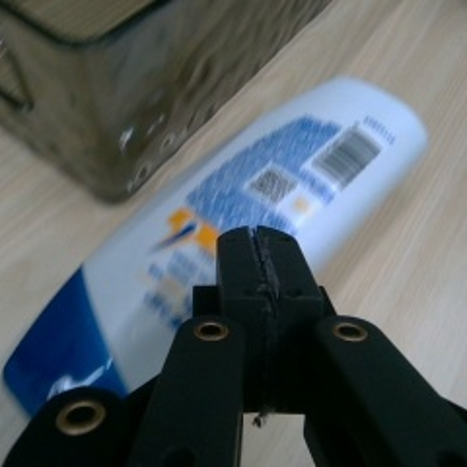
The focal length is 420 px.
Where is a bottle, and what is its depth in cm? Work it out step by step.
Location: (306, 170)
Edge pixels: (13, 394), (406, 107)
Span in pixels = √((406 − 13)² + (394 − 107)²) = 487 px
Physical span ≈ 17.1 cm
Depth = focal length × physical span ÷ span in pixels = 420 × 17.1 ÷ 487 = 14.7 cm
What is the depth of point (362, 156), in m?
0.15
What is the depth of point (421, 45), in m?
0.24
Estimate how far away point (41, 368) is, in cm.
11.8
